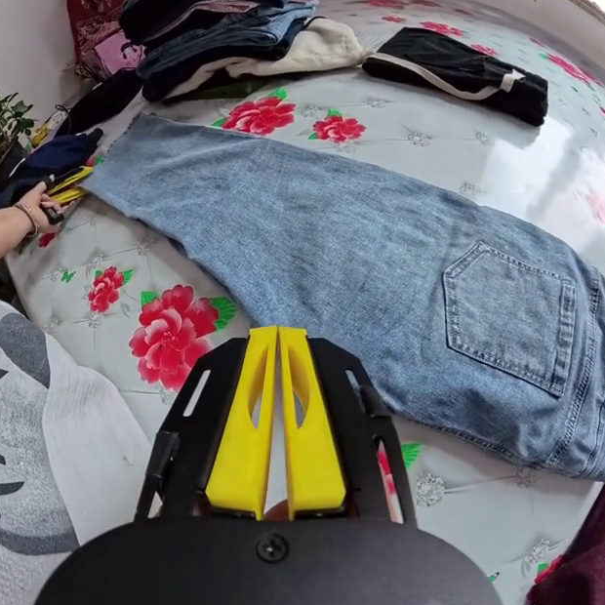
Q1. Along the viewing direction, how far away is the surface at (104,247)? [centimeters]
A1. Close to 50.1 centimeters.

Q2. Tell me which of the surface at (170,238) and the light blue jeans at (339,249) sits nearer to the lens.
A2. The light blue jeans at (339,249).

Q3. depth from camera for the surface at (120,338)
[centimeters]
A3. Somewhere near 39.6 centimeters.

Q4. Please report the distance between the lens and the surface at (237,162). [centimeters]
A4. The surface at (237,162) sits about 51.2 centimeters away.

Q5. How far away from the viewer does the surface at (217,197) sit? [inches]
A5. Looks like 19.0 inches.

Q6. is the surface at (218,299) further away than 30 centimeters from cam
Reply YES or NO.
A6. YES

